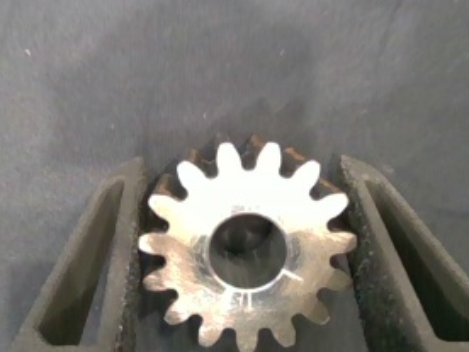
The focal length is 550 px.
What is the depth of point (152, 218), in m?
0.112
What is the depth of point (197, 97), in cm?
12.7
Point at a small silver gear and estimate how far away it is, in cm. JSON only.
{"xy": [245, 193], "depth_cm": 9.9}
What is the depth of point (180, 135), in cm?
12.8
